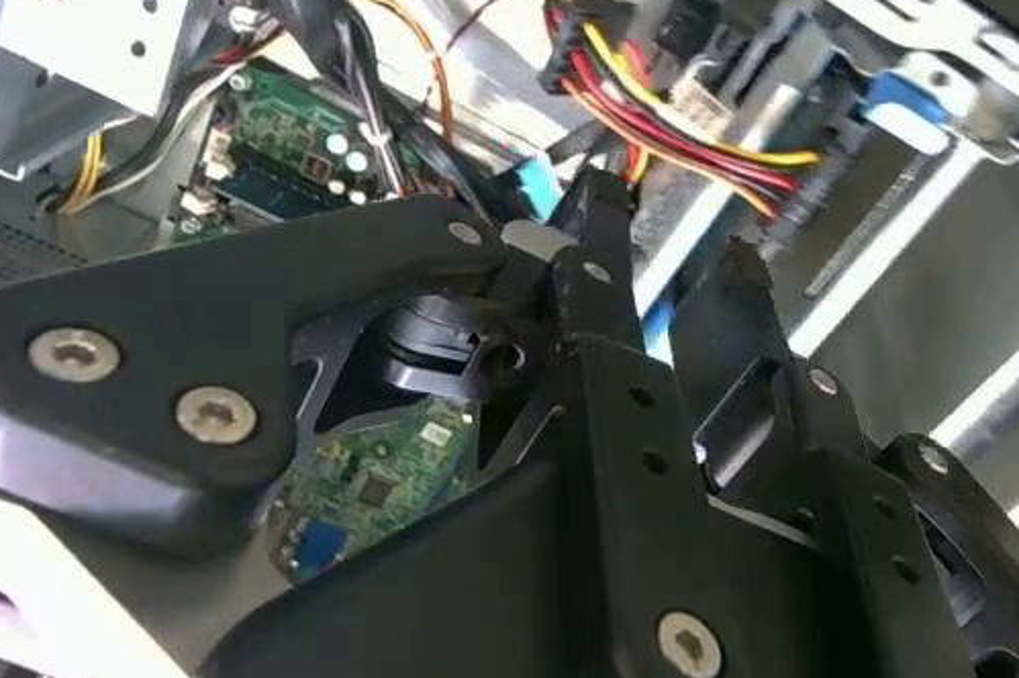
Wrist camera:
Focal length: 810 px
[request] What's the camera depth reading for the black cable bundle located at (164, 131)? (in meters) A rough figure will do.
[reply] 0.32
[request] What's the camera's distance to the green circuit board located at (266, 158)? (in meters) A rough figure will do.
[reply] 0.33
